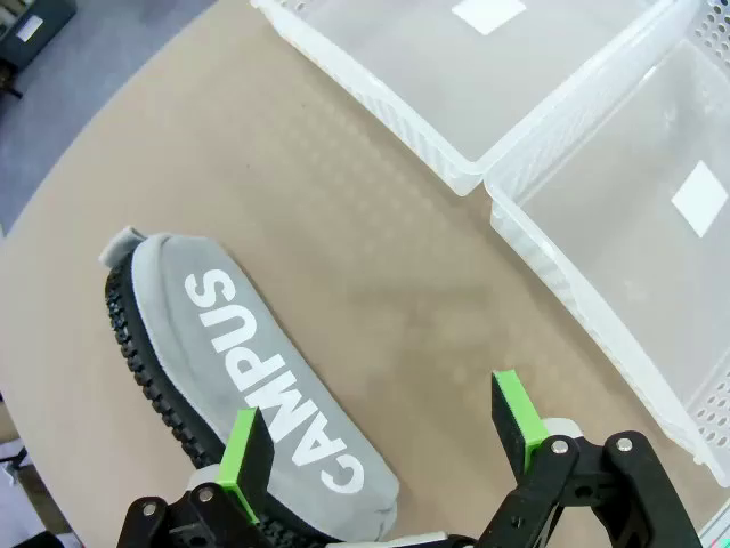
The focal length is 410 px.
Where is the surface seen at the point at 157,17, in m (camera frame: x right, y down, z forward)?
(-0.832, -1.099, 1.326)

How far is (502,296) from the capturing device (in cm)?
24.4

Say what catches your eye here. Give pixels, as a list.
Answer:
- grey pouch (227, 367)

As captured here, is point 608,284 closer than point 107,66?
Yes

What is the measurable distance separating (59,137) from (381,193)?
167.9 centimetres

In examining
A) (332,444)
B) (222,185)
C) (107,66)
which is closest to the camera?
(332,444)

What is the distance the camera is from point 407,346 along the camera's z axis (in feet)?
0.80

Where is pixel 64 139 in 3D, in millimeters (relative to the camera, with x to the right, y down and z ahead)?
(-1168, -567, 1282)

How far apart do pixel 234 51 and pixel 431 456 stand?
32.9 cm

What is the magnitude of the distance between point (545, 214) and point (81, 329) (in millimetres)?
338

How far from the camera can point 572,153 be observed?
252mm

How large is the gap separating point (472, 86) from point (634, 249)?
6.39 inches

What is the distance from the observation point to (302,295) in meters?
0.25

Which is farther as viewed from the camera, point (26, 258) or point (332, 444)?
point (26, 258)

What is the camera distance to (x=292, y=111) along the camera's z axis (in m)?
0.27

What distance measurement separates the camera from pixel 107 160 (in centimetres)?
28.1

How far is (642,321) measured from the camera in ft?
0.76

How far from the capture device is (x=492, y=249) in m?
0.25
